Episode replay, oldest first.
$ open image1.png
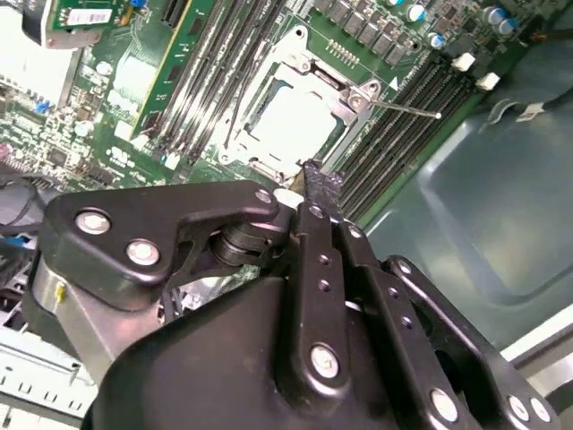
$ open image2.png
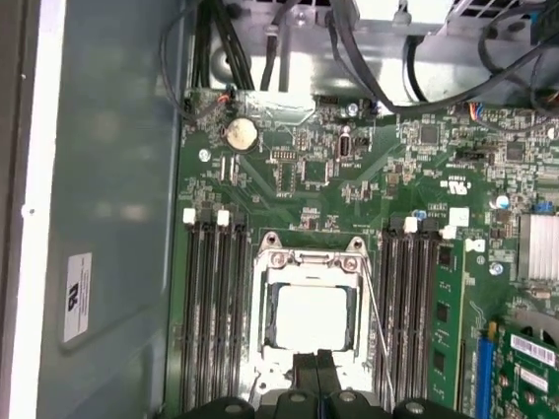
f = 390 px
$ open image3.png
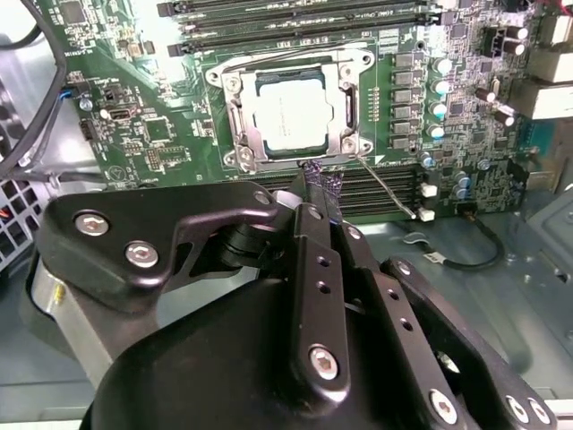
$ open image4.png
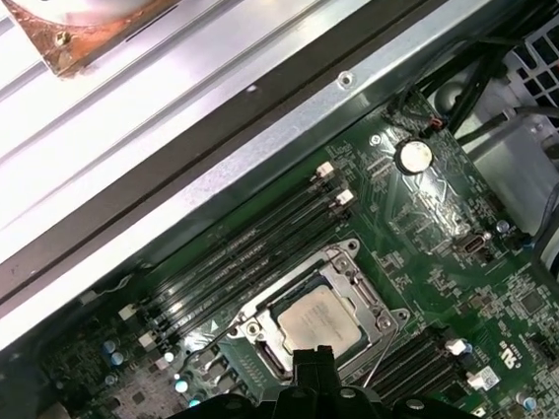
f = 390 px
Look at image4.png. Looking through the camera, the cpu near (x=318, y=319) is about 242 millimeters away.
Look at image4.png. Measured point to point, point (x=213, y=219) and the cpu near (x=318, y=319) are 91 millimeters apart.
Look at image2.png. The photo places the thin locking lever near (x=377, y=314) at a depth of 246 millimeters.
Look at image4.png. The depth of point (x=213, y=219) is 246 millimeters.
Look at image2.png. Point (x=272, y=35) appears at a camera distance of 270 millimeters.
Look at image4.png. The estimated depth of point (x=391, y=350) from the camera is 248 millimeters.
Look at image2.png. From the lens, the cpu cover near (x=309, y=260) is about 245 millimeters away.
